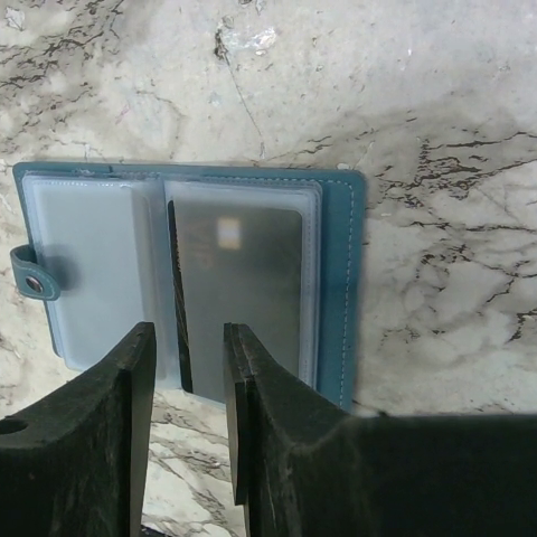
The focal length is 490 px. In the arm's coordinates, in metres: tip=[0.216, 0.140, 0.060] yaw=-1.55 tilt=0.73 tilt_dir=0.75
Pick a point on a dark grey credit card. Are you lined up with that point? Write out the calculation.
Dark grey credit card: at (237, 241)
Where the gripper would land if it went straight down: (245, 290)
Error right in the picture ≈ -0.004 m
Error up in the picture ≈ 0.019 m
Picture right, in the arm's axes = (cos(yaw), sin(yaw)) = (cos(-1.55), sin(-1.55)) = (0.021, -1.000)
Picture up, in the arm's axes = (-sin(yaw), cos(yaw)) = (1.000, 0.021)
Move = error right · picture right + error up · picture up = -0.004 · (0.021, -1.000) + 0.019 · (1.000, 0.021) = (0.019, 0.004) m
New position = tip + move = (0.216, 0.140) + (0.019, 0.004) = (0.235, 0.144) m
Distance to move = √(0.019² + 0.004²) = 0.019 m
Lined up (within 0.02 m)? 0.019 < 0.02, so yes
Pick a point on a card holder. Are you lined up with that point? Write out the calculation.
Card holder: at (190, 248)
Where the gripper would land if it went straight down: (245, 290)
Error right in the picture ≈ -0.023 m
Error up in the picture ≈ 0.013 m
Picture right, in the arm's axes = (cos(yaw), sin(yaw)) = (cos(-1.55), sin(-1.55)) = (0.021, -1.000)
Picture up, in the arm's axes = (-sin(yaw), cos(yaw)) = (1.000, 0.021)
Move = error right · picture right + error up · picture up = -0.023 · (0.021, -1.000) + 0.013 · (1.000, 0.021) = (0.013, 0.023) m
New position = tip + move = (0.216, 0.140) + (0.013, 0.023) = (0.229, 0.163) m
Distance to move = √(0.013² + 0.023²) = 0.026 m
Lined up (within 0.02 m)? 0.026 ≥ 0.02, so no
